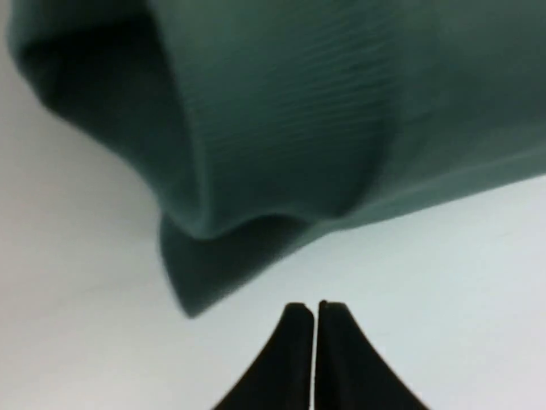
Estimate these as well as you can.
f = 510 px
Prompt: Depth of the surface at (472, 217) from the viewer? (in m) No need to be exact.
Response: 0.17

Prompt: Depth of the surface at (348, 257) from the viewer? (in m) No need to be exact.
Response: 0.16

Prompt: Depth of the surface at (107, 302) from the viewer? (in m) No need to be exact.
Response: 0.16

